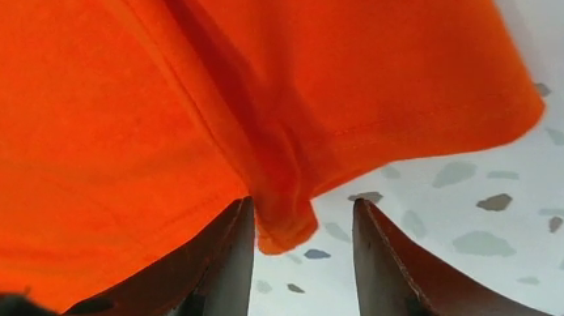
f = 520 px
What is the Euclidean distance from the gripper fingertips to the orange cloth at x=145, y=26? Give it in mm. -> about 74mm
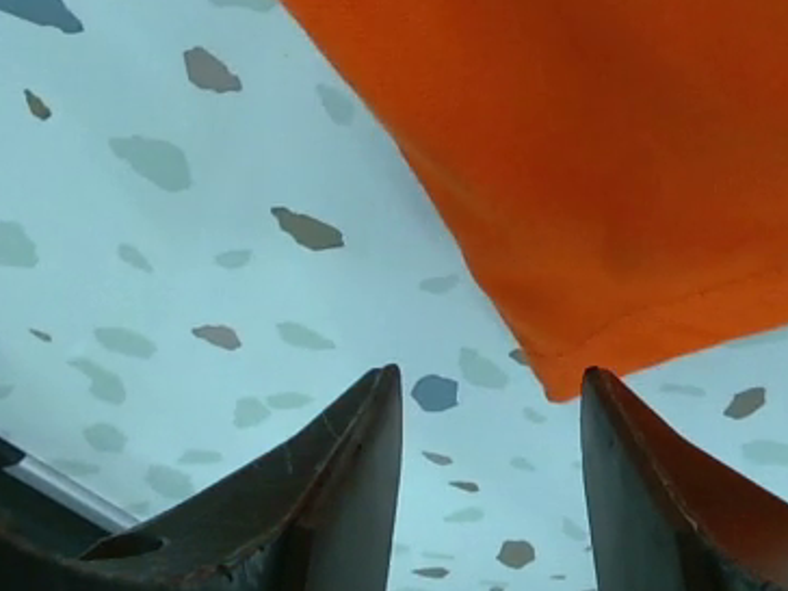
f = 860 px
What is the Euclidean distance from the gripper fingertips to the orange cloth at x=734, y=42? Give it in mm. -> about 70mm
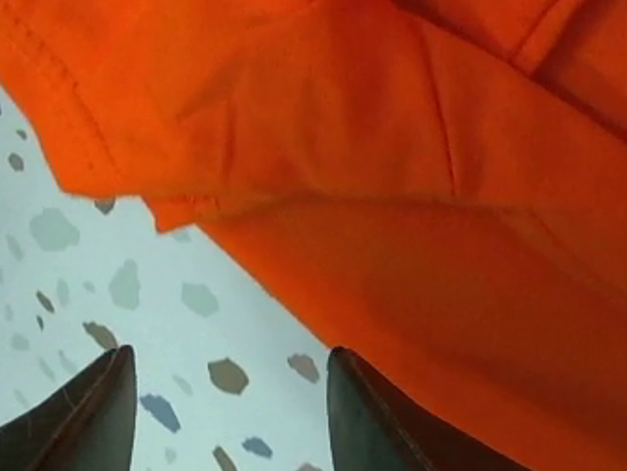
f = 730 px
What is the Euclidean distance from the gripper fingertips to the orange cloth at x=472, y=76? Give it in mm. -> about 72mm
